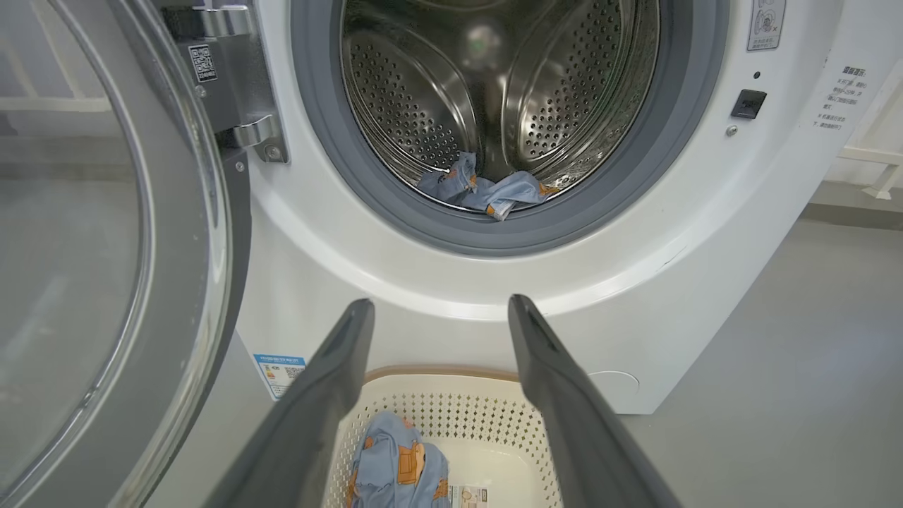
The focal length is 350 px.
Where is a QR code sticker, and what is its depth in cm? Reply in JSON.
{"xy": [202, 61], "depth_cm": 21.8}
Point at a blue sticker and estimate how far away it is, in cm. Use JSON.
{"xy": [280, 367], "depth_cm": 45.1}
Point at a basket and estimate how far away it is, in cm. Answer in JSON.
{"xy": [471, 413], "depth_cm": 46.6}
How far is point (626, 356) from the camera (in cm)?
43.3
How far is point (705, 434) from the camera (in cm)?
51.9
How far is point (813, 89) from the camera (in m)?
0.254
